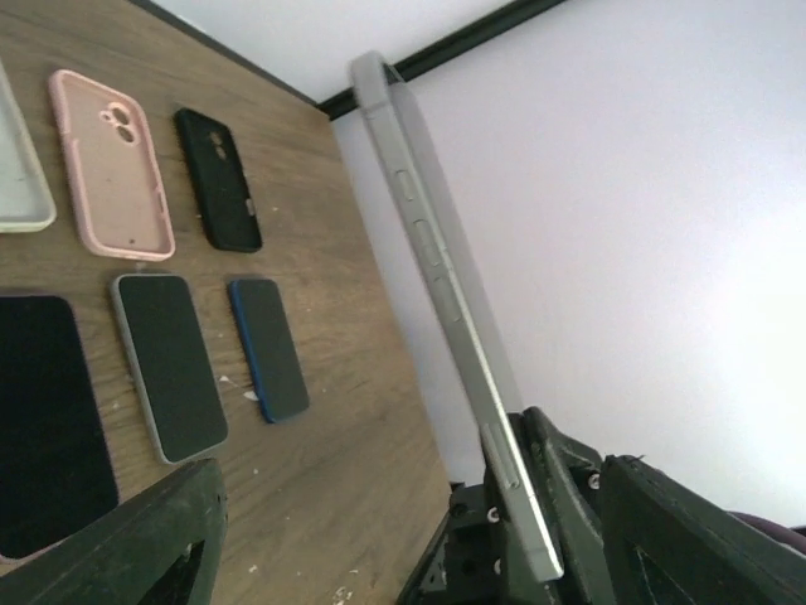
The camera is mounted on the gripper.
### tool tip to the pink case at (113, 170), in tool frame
left 24.1 cm, up 0.5 cm, forward 33.7 cm

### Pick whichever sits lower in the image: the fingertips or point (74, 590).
point (74, 590)

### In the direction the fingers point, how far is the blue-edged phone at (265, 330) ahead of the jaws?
37.5 cm

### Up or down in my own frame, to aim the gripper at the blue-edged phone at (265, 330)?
down

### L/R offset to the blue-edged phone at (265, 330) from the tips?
left 14.7 cm

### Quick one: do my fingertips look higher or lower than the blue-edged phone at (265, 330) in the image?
lower

